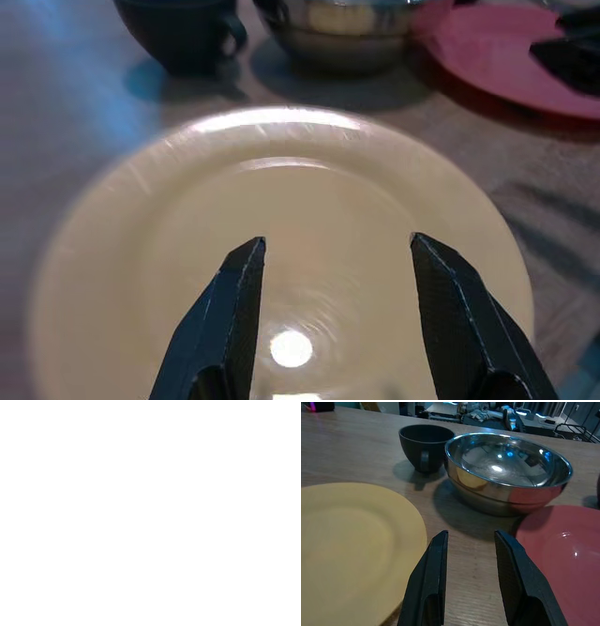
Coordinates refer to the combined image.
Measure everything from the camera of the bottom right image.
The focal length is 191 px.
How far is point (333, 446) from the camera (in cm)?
38.7
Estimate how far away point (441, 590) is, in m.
0.067
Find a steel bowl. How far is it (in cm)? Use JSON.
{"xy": [507, 467], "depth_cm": 31.4}
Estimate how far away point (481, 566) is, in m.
0.191
